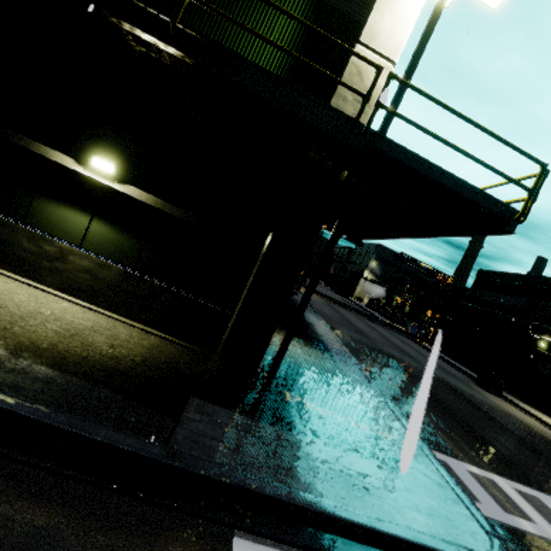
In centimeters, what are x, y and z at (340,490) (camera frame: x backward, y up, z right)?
(-600, -301, 91)

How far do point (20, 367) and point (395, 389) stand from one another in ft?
42.6

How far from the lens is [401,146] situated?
7.36 m

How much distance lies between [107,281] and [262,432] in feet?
17.5

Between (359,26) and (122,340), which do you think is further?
(359,26)

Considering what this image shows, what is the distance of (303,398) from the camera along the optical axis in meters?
9.66

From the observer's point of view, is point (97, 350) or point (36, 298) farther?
point (36, 298)

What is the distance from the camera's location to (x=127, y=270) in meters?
10.5

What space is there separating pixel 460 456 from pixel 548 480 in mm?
4039

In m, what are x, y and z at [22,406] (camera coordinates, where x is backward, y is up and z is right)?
(-5.17, -1.43, -2.62)

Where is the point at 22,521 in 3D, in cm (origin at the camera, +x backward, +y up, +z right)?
(-396, -206, -206)

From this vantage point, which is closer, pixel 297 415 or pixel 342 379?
pixel 297 415

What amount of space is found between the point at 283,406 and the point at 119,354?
3.08 meters

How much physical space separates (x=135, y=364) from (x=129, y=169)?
4.26m

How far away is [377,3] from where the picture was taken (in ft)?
32.9

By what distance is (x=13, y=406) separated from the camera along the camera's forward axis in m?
5.11

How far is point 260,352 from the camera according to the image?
34.3 ft

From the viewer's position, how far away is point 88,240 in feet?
34.6

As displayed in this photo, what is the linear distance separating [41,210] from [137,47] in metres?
3.97

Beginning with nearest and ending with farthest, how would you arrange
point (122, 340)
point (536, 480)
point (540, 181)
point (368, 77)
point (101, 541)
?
point (101, 541) < point (540, 181) < point (122, 340) < point (368, 77) < point (536, 480)

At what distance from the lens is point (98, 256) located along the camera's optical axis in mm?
10510

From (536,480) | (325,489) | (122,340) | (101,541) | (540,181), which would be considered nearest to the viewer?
(101,541)

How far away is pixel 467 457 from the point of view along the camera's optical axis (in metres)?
11.3
